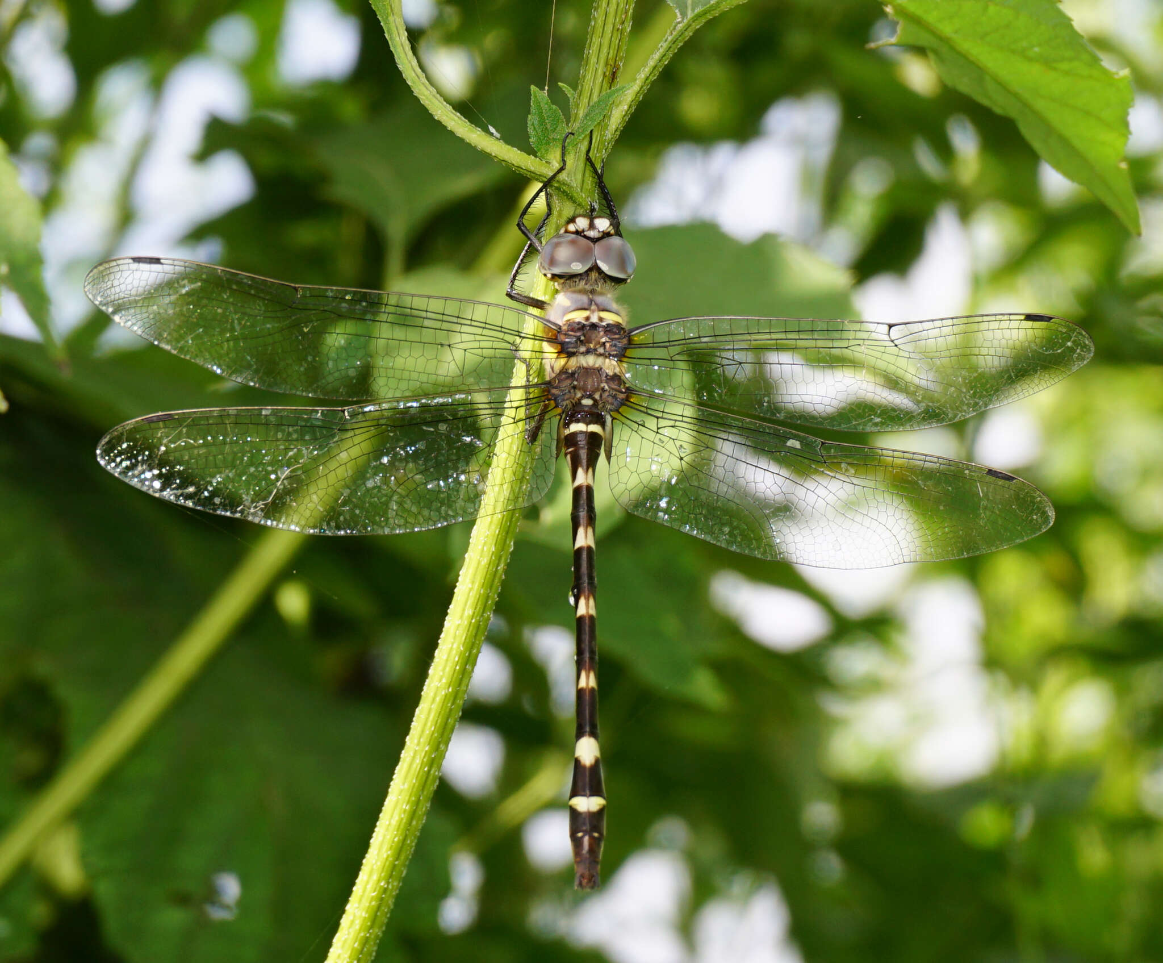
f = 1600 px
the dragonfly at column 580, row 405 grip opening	9.5 cm
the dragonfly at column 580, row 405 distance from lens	16.4 cm
